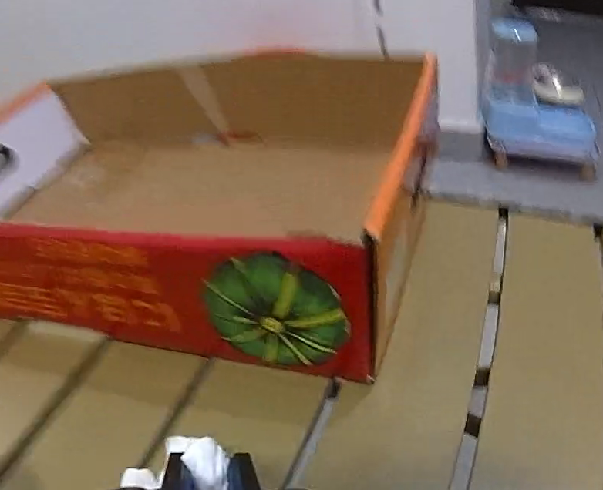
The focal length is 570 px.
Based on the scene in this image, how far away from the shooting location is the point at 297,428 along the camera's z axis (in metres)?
0.21

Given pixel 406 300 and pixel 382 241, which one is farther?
pixel 406 300

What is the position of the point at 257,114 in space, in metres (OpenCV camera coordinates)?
(-0.030, -0.096, 0.414)

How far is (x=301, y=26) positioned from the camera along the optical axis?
1.43 meters

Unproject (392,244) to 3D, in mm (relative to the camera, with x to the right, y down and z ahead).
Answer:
(35, -1, 217)

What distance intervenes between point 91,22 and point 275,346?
1715 mm

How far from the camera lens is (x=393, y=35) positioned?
136.4cm

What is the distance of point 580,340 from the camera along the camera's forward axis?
0.778 ft

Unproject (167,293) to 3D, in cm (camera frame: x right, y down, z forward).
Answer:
(-5.3, 1.9, 22.5)

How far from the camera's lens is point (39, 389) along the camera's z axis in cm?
24.4

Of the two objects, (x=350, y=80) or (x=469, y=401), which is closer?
(x=469, y=401)

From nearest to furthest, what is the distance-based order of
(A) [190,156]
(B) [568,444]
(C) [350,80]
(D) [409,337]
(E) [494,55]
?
(B) [568,444], (D) [409,337], (C) [350,80], (A) [190,156], (E) [494,55]

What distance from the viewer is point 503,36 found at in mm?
1311

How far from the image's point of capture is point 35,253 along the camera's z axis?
0.781ft

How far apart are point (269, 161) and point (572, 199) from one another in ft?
3.73

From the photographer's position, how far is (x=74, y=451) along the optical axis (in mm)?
213

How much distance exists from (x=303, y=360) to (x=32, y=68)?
1.98 m

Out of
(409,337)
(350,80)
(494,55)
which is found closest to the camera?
(409,337)

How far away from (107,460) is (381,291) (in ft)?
0.41

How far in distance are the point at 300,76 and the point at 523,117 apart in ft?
3.88

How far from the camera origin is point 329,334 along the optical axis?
0.695 feet

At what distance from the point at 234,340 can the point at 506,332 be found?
12.2cm
